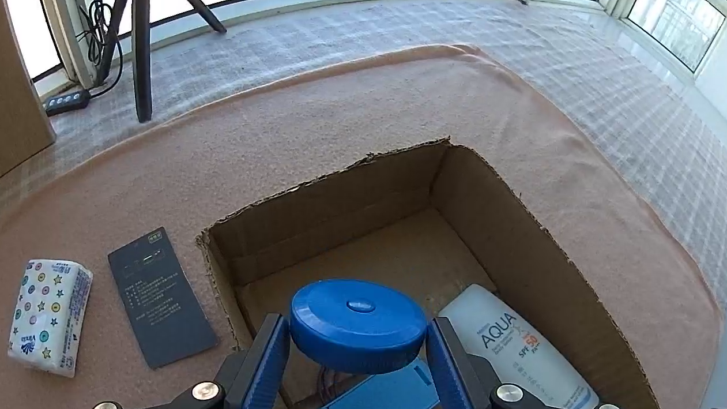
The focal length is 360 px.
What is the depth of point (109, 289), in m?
0.20
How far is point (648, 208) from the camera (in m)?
0.32
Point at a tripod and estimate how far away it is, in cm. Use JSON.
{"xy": [140, 4], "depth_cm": 24.0}
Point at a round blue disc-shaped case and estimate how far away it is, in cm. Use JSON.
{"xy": [357, 318], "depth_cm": 11.5}
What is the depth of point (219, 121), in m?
0.30
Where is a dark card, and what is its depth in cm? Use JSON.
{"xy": [161, 298], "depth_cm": 20.4}
